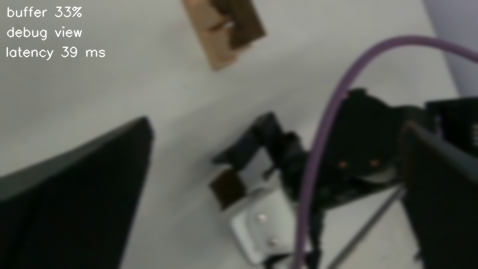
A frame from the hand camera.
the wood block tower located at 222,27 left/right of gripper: Left.
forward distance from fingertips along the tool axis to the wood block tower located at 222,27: 261 millimeters.
